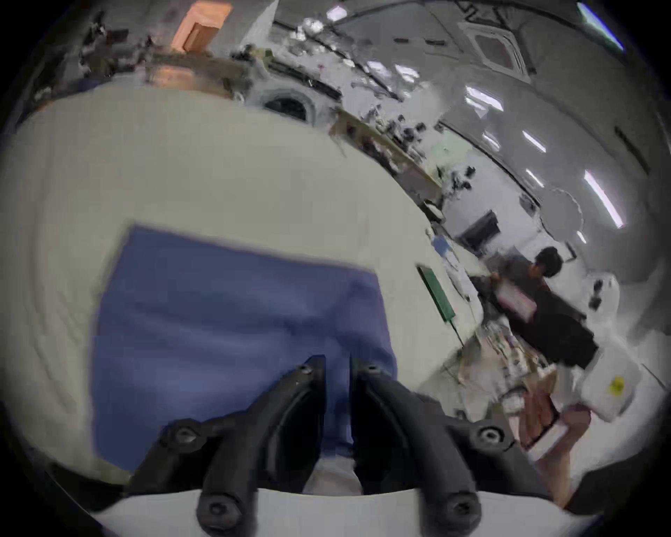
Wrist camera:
[INFO] range to the spot at [453, 195] (cm): 354
[INFO] 3D distance between the spot at [453, 195] and the spot at [280, 101] (cm): 385
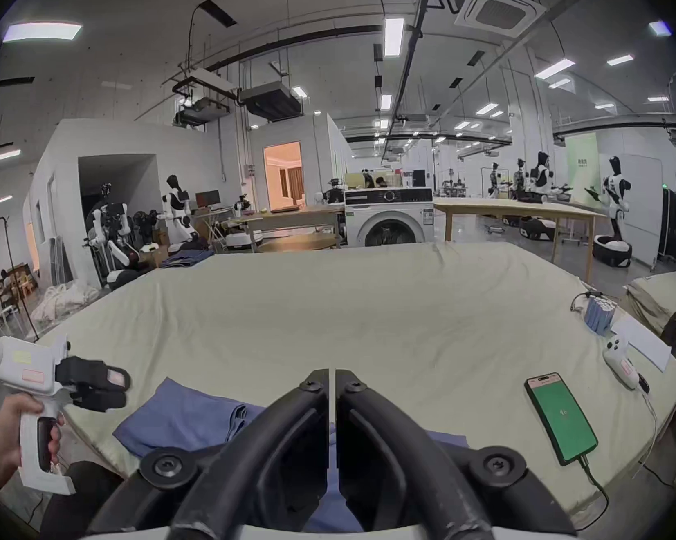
[INFO] range to the spot at [391, 157] (cm): 698
[INFO] 3D distance between the spot at [506, 194] and the spot at [483, 328] (cm): 666
